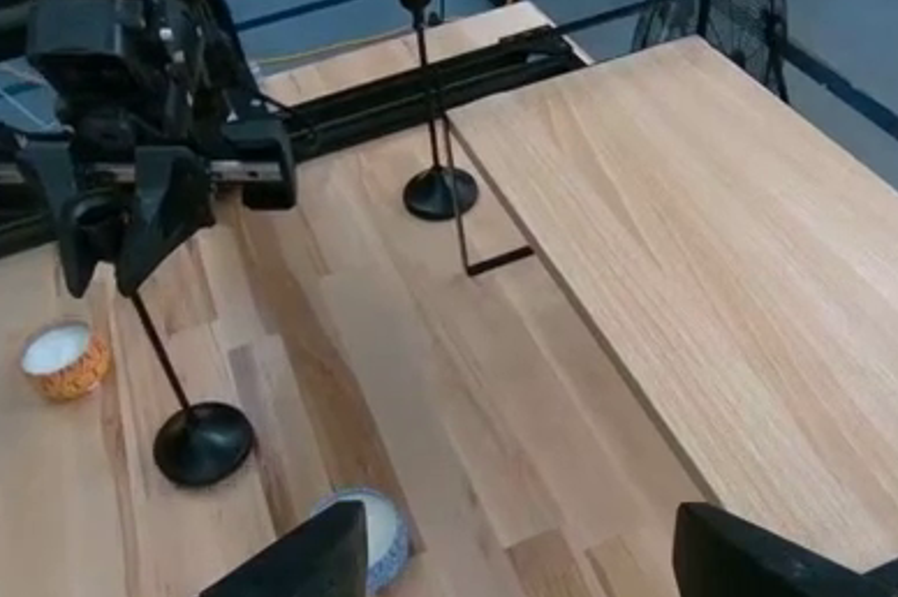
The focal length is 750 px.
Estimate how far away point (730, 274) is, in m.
0.398
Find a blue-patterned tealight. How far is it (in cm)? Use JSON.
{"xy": [385, 519], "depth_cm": 46.2}
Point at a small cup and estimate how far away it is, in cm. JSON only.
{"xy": [65, 352], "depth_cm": 57.6}
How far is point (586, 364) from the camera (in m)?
0.563
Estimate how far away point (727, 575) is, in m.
0.089
